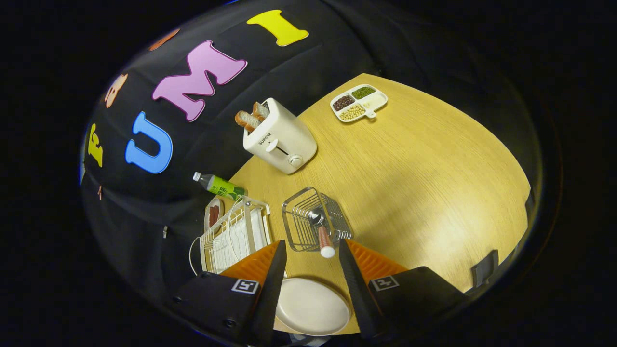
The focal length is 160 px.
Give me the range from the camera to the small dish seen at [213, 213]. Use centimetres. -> Around 59.8cm
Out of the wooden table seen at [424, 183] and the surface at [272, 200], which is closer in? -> The wooden table seen at [424, 183]
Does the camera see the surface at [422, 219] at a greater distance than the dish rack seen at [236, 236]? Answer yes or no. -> No
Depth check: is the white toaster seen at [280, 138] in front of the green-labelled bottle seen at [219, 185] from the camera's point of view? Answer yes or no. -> Yes
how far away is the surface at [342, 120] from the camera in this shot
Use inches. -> Around 15.1in
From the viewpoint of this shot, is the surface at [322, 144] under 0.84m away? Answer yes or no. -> Yes
